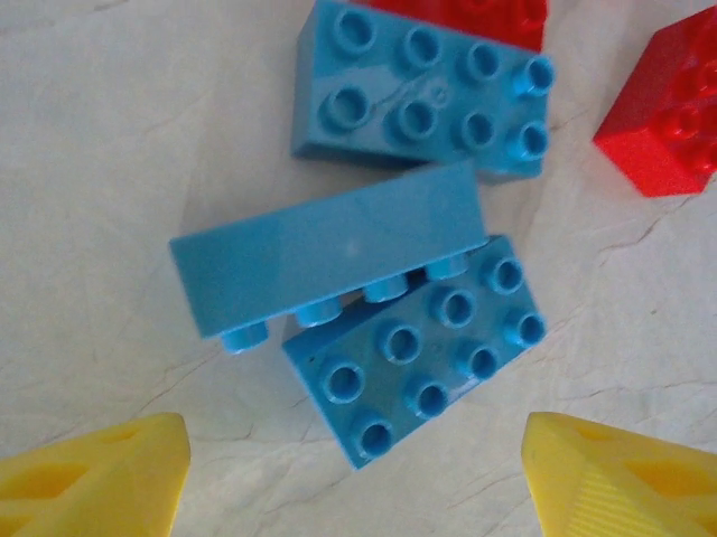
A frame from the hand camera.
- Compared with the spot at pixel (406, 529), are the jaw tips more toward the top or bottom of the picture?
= top
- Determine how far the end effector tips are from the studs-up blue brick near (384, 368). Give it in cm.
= 1.7
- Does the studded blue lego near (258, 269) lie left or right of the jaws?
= left
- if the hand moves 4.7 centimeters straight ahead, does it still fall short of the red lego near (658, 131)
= yes
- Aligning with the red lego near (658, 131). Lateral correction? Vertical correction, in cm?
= 8.9 to the right / 5.3 up
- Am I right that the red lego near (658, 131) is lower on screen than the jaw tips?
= no
